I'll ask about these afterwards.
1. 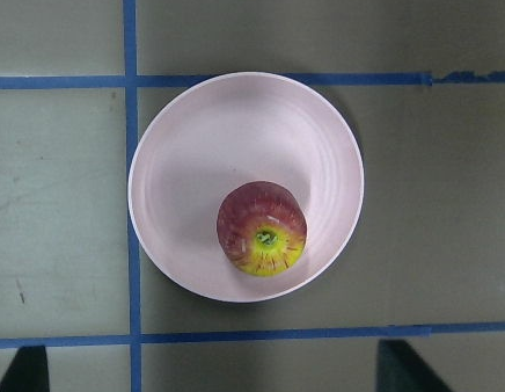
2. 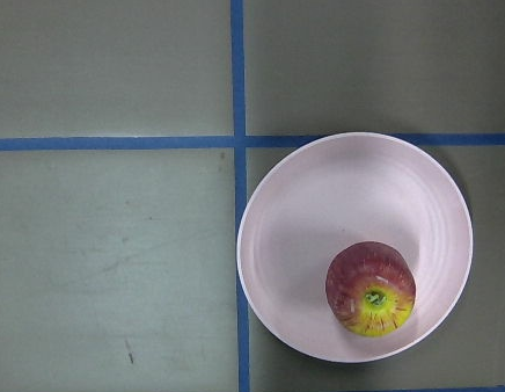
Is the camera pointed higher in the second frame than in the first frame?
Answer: yes
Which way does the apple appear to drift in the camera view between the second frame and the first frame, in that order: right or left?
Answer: left
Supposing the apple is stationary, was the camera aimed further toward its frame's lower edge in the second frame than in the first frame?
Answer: no
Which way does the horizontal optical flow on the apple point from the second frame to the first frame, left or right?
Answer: left
